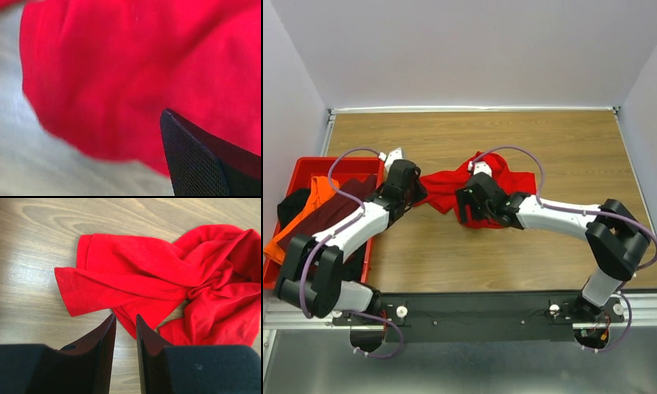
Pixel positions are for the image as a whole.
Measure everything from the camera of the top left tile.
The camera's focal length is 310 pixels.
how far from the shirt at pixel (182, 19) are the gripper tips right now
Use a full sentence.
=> The straight-line distance between the gripper tips and the shirt at pixel (182, 19) is 72 millimeters.
